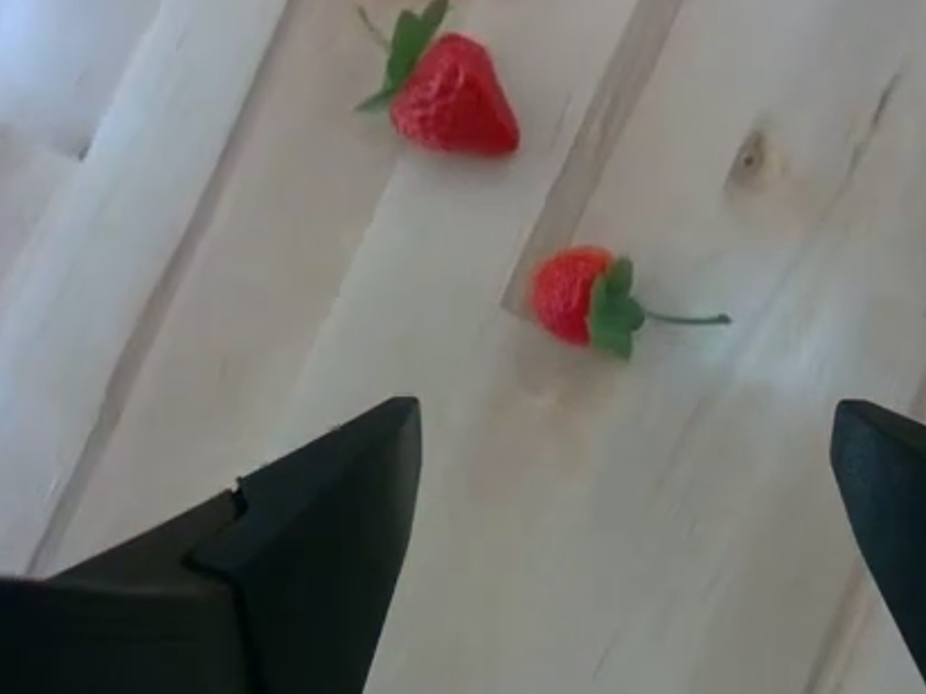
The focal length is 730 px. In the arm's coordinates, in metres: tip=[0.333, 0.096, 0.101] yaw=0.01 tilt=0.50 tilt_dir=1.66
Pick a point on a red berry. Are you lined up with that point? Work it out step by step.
Red berry: at (564, 280)
Where the gripper would land: (615, 422)
Gap right in the image ≈ -0.014 m
Gap up in the image ≈ 0.037 m
Image right, in the arm's axes = (cos(yaw), sin(yaw)) = (cos(0.01), sin(0.01)) = (1.000, 0.010)
Image up, in the arm's axes = (-sin(yaw), cos(yaw)) = (-0.010, 1.000)
Move = gap right · image right + gap up · image up = -0.014 · (1.000, 0.010) + 0.037 · (-0.010, 1.000) = (-0.014, 0.037) m
Goal = tip + move = (0.333, 0.096) + (-0.014, 0.037) = (0.319, 0.133) m
Length of the move = √((-0.014)² + 0.037²) = 0.040 m
Lined up (within 0.02 m)? 0.040 ≥ 0.02, so no
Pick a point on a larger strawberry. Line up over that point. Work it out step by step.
Larger strawberry: at (444, 95)
Where the gripper would land: (615, 422)
Gap right in the image ≈ -0.043 m
Gap up in the image ≈ 0.082 m
Image right, in the arm's axes = (cos(yaw), sin(yaw)) = (cos(0.01), sin(0.01)) = (1.000, 0.010)
Image up, in the arm's axes = (-sin(yaw), cos(yaw)) = (-0.010, 1.000)
Move = gap right · image right + gap up · image up = -0.043 · (1.000, 0.010) + 0.082 · (-0.010, 1.000) = (-0.044, 0.082) m
Goal = tip + move = (0.333, 0.096) + (-0.044, 0.082) = (0.289, 0.178) m
Length of the move = √((-0.044)² + 0.082²) = 0.093 m
Already lined up (within 0.02 m)? 0.093 ≥ 0.02, so no
